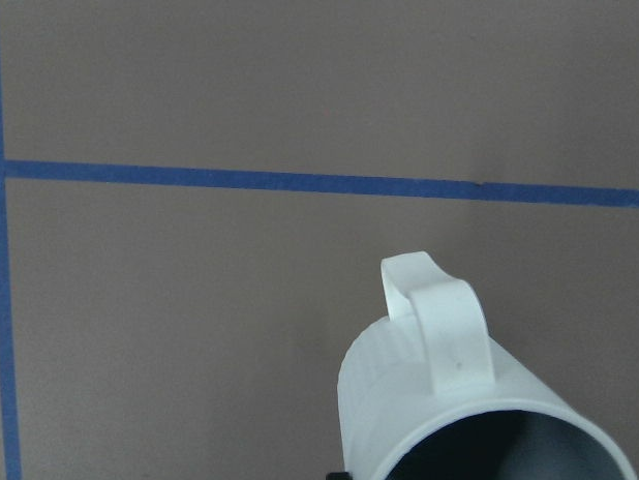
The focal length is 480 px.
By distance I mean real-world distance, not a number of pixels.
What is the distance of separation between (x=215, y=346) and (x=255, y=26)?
0.582ft

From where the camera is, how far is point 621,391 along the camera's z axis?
0.27 metres

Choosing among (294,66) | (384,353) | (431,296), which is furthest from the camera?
(294,66)

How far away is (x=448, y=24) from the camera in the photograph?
250 mm

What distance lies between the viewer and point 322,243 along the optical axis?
26.8 cm

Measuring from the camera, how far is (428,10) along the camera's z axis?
0.25m

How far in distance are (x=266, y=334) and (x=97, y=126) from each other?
0.485 ft

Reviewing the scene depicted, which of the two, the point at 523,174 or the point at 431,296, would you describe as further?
the point at 523,174

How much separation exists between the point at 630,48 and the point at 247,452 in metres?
0.31

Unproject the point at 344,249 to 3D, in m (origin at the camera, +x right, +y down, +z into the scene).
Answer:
(0.014, 0.005, 0.268)

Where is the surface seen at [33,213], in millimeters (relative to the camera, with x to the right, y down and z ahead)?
(-161, -15, 272)

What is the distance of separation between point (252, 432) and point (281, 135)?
0.17 m

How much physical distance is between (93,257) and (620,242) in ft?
0.96

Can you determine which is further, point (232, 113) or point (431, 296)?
point (232, 113)

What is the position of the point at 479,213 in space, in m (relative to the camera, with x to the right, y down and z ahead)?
(0.087, -0.014, 0.262)

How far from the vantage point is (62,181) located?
0.27 meters

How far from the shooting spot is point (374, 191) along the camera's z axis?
0.863ft

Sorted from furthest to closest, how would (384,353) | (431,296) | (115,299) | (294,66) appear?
(115,299) > (294,66) > (384,353) > (431,296)

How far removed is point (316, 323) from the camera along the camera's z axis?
10.78 inches

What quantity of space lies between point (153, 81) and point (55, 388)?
188mm

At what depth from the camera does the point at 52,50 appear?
0.26m

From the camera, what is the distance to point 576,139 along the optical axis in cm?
25.5

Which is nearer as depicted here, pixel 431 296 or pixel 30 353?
pixel 431 296
